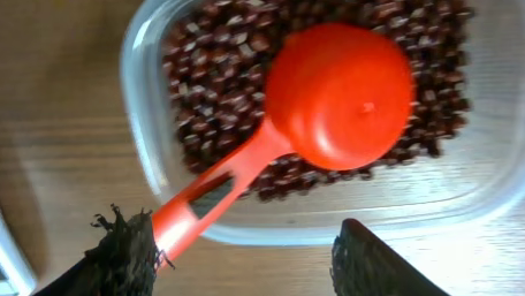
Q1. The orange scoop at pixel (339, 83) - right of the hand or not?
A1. Yes

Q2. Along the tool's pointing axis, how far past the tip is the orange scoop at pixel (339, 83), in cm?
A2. 5.3 cm

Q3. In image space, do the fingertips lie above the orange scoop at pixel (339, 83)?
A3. No

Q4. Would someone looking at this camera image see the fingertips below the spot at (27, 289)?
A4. No

